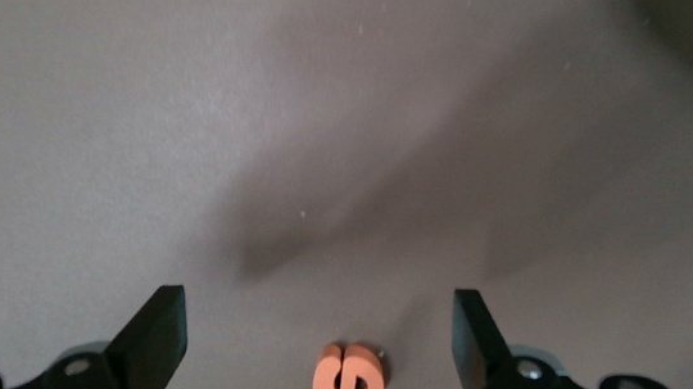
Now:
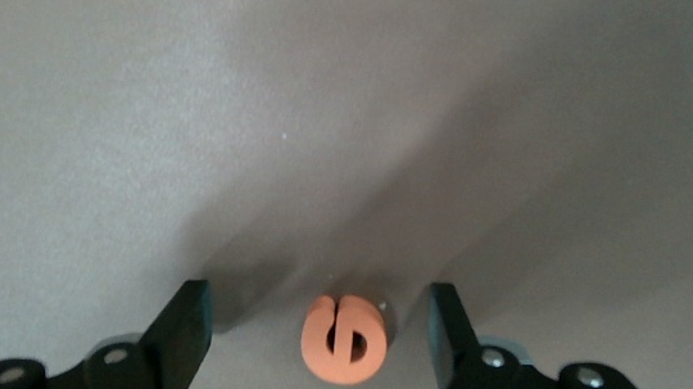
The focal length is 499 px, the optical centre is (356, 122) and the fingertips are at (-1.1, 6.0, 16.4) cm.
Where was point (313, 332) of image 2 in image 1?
[323, 376]
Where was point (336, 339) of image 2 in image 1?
[342, 382]
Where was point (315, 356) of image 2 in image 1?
out of view
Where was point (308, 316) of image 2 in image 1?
[319, 363]
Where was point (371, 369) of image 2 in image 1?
out of view
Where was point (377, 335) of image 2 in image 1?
[376, 379]
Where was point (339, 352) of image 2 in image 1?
out of view
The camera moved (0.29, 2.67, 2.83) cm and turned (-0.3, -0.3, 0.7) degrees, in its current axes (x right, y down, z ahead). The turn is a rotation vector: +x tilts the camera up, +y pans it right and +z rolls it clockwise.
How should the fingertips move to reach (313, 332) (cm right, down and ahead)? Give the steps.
In image 1: (323, 376)
Lens distortion: small
Corrected for the turn = (323, 376) rotated by (0.3, 0.3, -0.7) degrees = (329, 373)
Shift in y = 373 - 332 = 41 px
Pixels from centre = 373 - 122 = 251 px
Depth = (focal length * move down - pixels from centre * move ahead) / shift = (499 * 2.67 - 251 * 2.83) / 41 = (1332.33 - 710.33) / 41 = 622 / 41 = 15.2 cm
Right of the camera = (x - centre x) * depth / focal length = (313 - 356) * 15.2 / 499 = -1.3 cm
Down from the camera = (y - centre y) * depth / focal length = (332 - 122) * 15.2 / 499 = 6.4 cm
From the fingertips = (right, down, depth) - fingertips = (-1.3, 6.4, 15.2) - (-1.1, 6.0, 16.4) = (-0.2, 0.4, -1.2) cm
Between the fingers? yes
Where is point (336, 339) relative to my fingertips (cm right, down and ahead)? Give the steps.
In image 1: (342, 382)
Lens distortion: small
Corrected for the turn = (342, 382) rotated by (0.3, 0.3, -0.7) degrees = (348, 379)
Shift in y = 379 - 339 = 40 px
Pixels from centre = 379 - 122 = 257 px
Depth = (focal length * move down - pixels from centre * move ahead) / shift = (499 * 2.67 - 257 * 2.83) / 40 = (1332.33 - 727.31) / 40 = 605.02 / 40 = 15.1 cm
Right of the camera = (x - centre x) * depth / focal length = (336 - 356) * 15.1 / 499 = -0.6 cm
Down from the camera = (y - centre y) * depth / focal length = (339 - 122) * 15.1 / 499 = 6.6 cm
From the fingertips = (right, down, depth) - fingertips = (-0.6, 6.6, 15.1) - (-1.1, 6.0, 16.4) = (0.5, 0.6, -1.3) cm
Between the fingers? yes
